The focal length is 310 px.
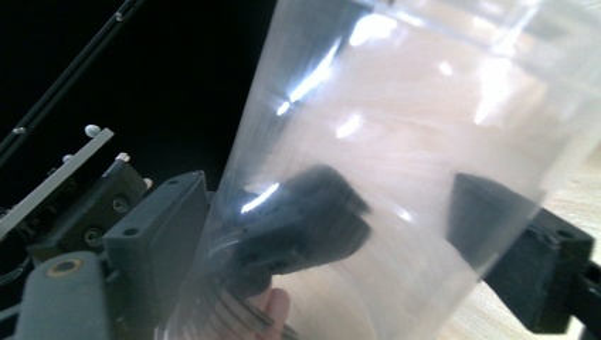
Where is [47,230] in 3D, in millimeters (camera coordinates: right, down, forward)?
(-102, 24, 123)

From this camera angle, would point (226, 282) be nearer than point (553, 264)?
No

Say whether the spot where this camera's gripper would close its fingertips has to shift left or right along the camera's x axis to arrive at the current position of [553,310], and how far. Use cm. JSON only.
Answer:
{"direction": "right", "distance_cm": 4.6}

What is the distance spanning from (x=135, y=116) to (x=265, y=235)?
1.083 meters

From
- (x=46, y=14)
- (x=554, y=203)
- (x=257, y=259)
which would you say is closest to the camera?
(x=257, y=259)

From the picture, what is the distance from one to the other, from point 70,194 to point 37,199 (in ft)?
0.049

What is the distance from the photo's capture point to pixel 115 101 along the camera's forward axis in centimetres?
97.6

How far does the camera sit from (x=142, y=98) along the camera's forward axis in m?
1.009

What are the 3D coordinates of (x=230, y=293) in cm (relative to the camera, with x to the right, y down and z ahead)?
(-2.0, 3.5, 8.6)

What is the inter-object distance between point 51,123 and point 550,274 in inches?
44.80

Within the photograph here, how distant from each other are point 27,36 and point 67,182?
3.496 ft

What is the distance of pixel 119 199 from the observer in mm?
149

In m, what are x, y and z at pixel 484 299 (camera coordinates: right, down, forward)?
(0.089, 0.063, 0.149)

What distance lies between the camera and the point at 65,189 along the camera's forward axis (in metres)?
0.131

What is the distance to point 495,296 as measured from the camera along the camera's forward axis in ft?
0.483

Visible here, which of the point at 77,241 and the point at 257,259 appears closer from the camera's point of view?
the point at 257,259

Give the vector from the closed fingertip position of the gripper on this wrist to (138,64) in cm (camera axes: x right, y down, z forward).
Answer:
(-53.4, -34.8, 88.1)

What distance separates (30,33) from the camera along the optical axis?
86.8cm

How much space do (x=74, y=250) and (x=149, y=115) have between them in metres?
1.007

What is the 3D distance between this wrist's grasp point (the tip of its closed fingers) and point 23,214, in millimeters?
113

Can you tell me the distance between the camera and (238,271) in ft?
0.284

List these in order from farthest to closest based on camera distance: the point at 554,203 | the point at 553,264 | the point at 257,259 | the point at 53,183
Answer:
the point at 554,203
the point at 53,183
the point at 257,259
the point at 553,264

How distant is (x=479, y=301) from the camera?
14.9 cm

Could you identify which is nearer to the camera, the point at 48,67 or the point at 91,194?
the point at 91,194

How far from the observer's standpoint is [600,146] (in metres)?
0.151

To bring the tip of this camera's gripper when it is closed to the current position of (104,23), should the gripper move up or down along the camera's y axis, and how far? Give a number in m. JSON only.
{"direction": "up", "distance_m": 0.457}

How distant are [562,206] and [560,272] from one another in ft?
0.371
